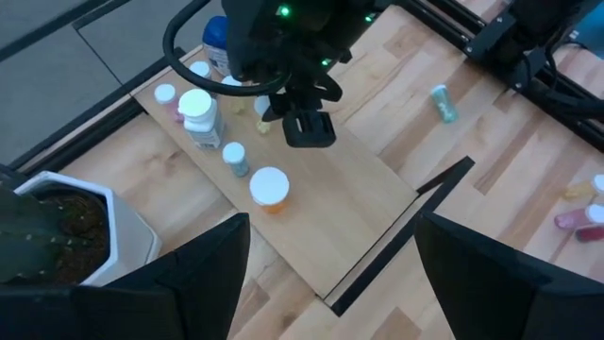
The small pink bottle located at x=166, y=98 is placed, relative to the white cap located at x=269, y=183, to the left in this shot.
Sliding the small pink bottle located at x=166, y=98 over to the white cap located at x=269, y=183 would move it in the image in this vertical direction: down.
